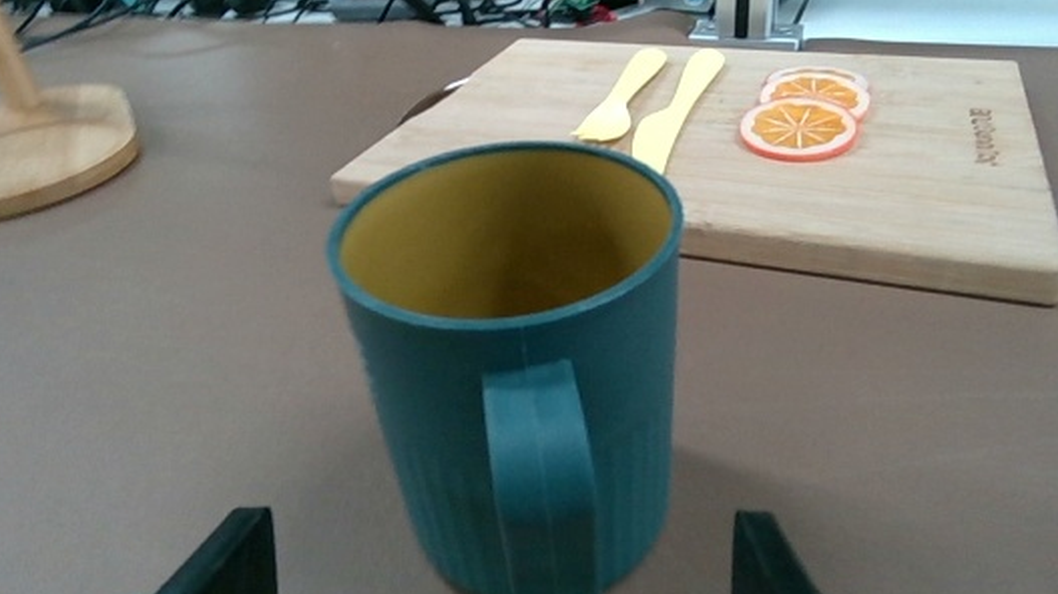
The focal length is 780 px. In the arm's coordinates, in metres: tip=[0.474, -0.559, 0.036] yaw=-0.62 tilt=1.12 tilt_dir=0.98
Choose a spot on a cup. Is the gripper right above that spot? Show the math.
Cup: at (502, 271)
Going straight down, the gripper lands at: (503, 555)
Gap right in the picture: about -0.003 m
Gap up in the picture: about 0.088 m
Picture right, in the arm's axes = (cos(yaw), sin(yaw)) = (cos(-0.62), sin(-0.62)) = (0.814, -0.581)
Picture up, in the arm's axes = (-sin(yaw), cos(yaw)) = (0.581, 0.814)
Move = gap right * picture right + gap up * picture up = -0.003 * (0.814, -0.581) + 0.088 * (0.581, 0.814) = (0.049, 0.073) m
Goal = tip + move = (0.474, -0.559) + (0.049, 0.073) = (0.523, -0.486) m
Distance to move = sqrt(0.049^2 + 0.073^2) = 0.088 m
Lined up (within 0.02 m)? 0.088 >= 0.02, so no
